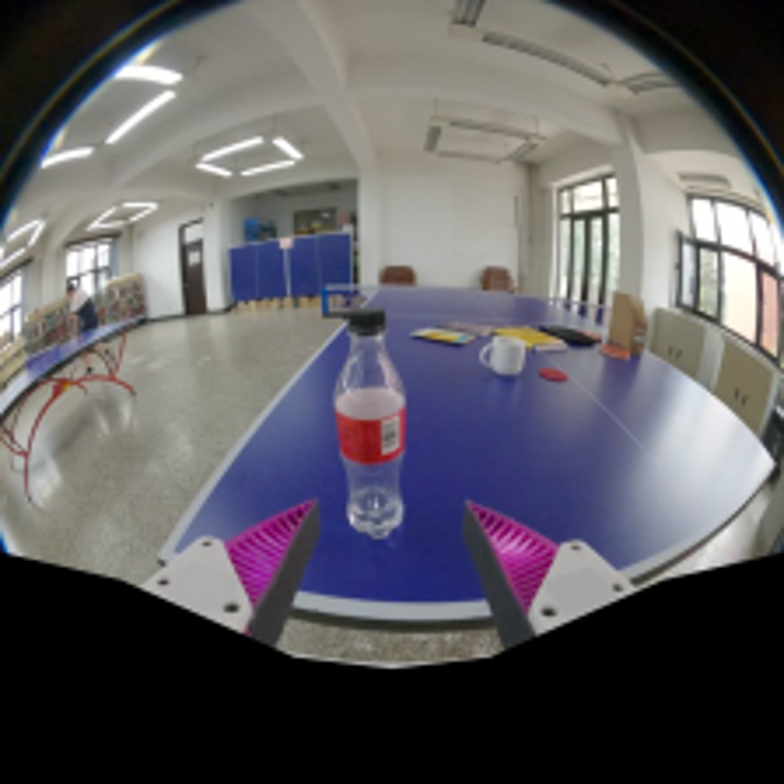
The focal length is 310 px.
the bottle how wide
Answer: 6 centimeters
